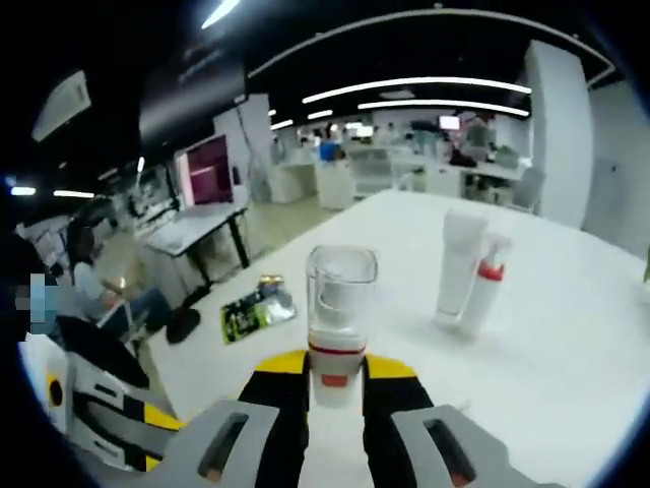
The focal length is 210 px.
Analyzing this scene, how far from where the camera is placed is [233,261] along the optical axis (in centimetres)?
195.3

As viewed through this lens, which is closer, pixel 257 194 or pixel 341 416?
pixel 341 416

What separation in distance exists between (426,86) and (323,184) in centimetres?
351.2

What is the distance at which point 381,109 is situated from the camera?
410.7 centimetres

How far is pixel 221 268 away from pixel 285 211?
161.0cm

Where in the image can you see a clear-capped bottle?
(338, 305)

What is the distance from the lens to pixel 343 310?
0.276ft

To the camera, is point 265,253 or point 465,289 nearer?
point 465,289

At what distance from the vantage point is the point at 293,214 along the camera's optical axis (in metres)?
3.07

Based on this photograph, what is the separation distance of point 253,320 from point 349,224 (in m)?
0.46

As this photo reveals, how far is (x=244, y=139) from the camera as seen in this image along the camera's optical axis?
11.559 ft

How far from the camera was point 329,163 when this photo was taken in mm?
2586

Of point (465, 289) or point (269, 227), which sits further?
point (269, 227)

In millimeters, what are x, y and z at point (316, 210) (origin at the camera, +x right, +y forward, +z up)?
(-315, 3047, 633)

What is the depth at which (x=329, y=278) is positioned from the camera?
0.265ft

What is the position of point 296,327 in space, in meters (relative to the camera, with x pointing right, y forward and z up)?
(-0.073, 0.353, -0.126)

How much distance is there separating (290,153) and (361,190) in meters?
1.90

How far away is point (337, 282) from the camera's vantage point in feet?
0.26
